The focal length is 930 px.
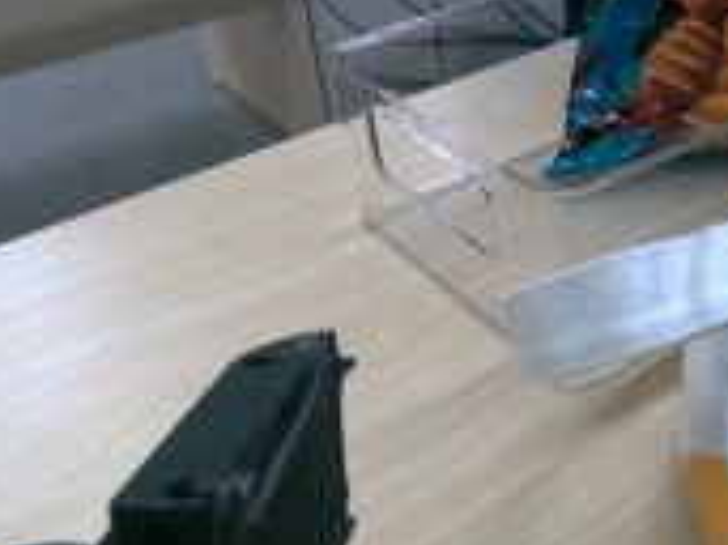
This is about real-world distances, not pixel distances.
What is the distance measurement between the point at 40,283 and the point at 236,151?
61.61 inches

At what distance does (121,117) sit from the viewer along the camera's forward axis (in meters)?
2.17

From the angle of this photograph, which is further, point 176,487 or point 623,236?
point 623,236

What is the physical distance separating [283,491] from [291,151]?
16.40 inches

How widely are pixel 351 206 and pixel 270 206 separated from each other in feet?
0.12

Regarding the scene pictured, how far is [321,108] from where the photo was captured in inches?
70.99

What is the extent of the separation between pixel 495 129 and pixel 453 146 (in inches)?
6.43

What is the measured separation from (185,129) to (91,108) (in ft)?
0.89

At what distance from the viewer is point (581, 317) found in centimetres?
20.5

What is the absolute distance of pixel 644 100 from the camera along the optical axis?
374 millimetres

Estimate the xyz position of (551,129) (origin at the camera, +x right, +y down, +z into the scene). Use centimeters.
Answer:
(9.5, -7.2, 46.2)

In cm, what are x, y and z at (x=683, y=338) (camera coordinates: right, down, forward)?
(6.7, 1.4, 18.7)

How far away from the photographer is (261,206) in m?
0.45

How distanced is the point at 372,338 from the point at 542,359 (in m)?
0.15

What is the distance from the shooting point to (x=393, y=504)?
0.28 meters

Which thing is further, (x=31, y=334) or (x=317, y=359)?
(x=31, y=334)

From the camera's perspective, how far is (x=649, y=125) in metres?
0.38

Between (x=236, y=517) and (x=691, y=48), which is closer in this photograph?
(x=236, y=517)

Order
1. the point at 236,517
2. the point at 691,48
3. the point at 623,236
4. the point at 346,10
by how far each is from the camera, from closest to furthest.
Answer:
the point at 236,517
the point at 623,236
the point at 691,48
the point at 346,10

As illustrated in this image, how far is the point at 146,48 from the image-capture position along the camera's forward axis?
2461 mm

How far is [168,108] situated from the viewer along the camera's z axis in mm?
2182

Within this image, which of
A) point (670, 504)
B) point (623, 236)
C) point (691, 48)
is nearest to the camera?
point (670, 504)

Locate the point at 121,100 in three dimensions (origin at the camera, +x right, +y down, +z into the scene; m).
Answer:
(-0.528, -0.384, 2.235)
